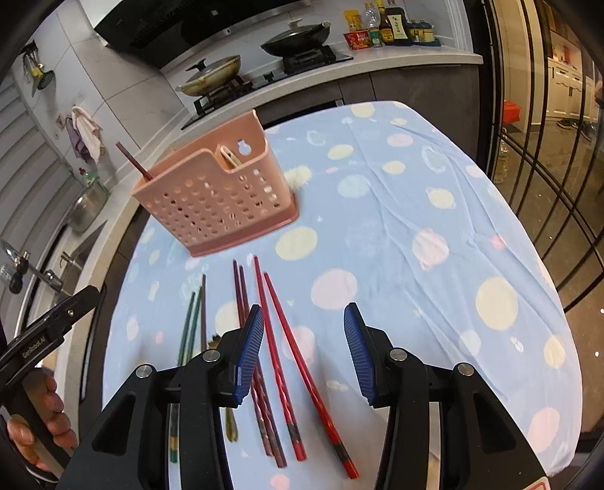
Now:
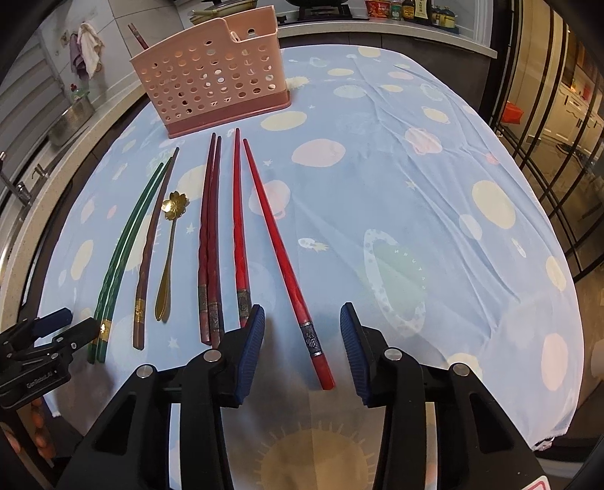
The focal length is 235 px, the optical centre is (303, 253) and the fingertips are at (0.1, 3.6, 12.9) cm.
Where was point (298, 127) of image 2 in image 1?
[311, 255]
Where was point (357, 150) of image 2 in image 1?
[368, 281]
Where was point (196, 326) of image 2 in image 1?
[261, 447]
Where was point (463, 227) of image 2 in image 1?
[462, 347]
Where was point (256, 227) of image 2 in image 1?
[292, 372]
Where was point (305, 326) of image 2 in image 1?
[337, 445]
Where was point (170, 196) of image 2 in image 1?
[213, 338]
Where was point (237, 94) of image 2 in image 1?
[245, 217]
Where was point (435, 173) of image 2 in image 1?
[441, 290]
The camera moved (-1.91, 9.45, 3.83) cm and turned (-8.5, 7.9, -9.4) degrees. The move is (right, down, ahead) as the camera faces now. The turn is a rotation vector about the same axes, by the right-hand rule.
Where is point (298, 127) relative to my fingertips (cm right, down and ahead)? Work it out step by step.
In image 1: (311, 255)
Lens distortion: too large to triangulate
Depth ≈ 22.6 cm
Right of the camera ≈ -0.6 cm
Down from the camera ≈ -13.5 cm
From the fingertips = (right, down, depth) - fingertips = (-0.6, -13.5, 22.6) - (0.1, 3.6, 12.9) = (-0.7, -17.1, 9.7) cm
Would the fingertips close on that exact spot? no
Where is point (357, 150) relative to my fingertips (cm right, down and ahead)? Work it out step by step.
In image 1: (368, 281)
Lens distortion: too large to triangulate
Depth ≈ 19.5 cm
Right of the camera ≈ 4.9 cm
Down from the camera ≈ -9.4 cm
From the fingertips = (right, down, depth) - fingertips = (4.9, -9.4, 19.5) - (0.1, 3.6, 12.9) = (4.8, -13.0, 6.6) cm
Would the fingertips close on that exact spot? no
